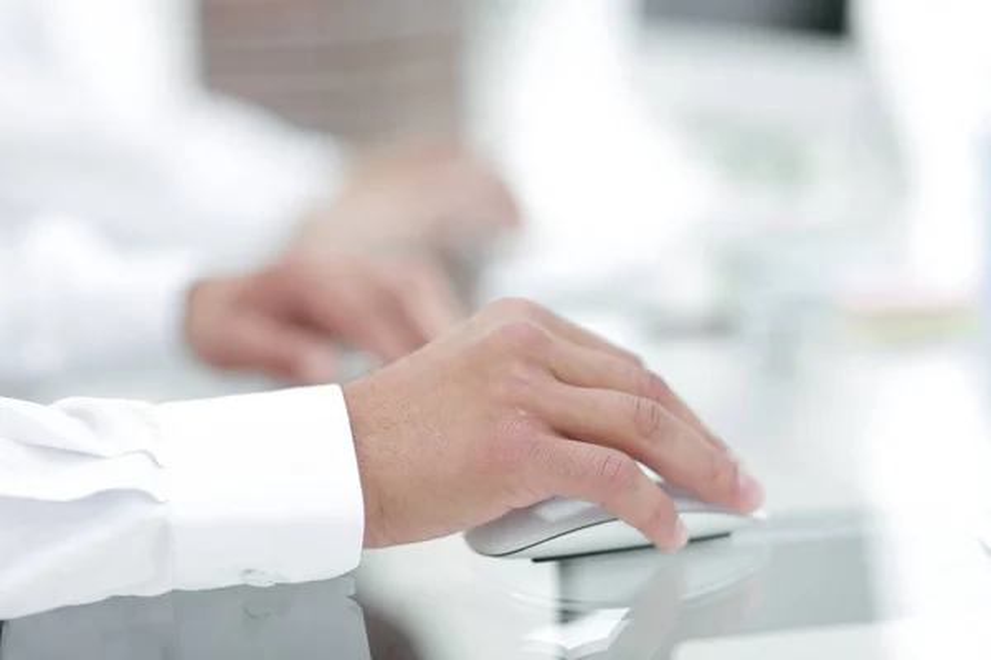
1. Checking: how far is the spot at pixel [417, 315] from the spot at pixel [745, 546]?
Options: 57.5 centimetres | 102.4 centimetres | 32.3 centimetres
32.3 centimetres
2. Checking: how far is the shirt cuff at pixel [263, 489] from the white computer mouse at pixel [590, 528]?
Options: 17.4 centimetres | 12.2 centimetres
12.2 centimetres
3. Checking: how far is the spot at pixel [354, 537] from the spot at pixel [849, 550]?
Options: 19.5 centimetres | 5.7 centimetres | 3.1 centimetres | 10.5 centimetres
19.5 centimetres
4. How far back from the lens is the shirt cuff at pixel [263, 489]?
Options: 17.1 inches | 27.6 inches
27.6 inches
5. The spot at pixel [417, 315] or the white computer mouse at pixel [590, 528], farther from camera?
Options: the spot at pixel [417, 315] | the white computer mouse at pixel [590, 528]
the spot at pixel [417, 315]
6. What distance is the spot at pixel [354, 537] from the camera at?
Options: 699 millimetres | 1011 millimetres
699 millimetres
